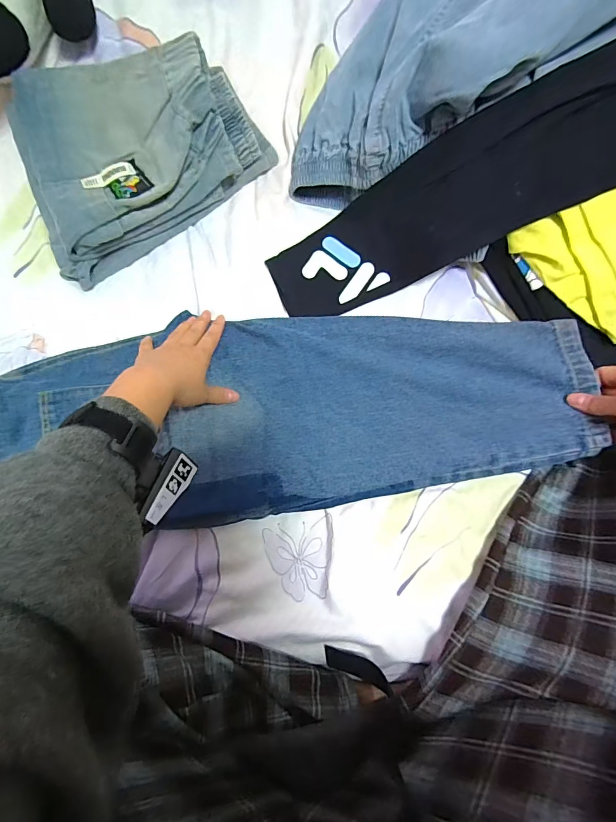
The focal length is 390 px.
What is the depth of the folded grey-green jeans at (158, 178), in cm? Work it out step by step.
Edges: (33, 198), (226, 74)
Physical span ≈ 27.2 cm
Span in pixels = √((226 - 33)² + (198 - 74)²) = 229 px
Depth = focal length × physical span / span in pixels = 390 × 27.2 / 229 = 46.3 cm
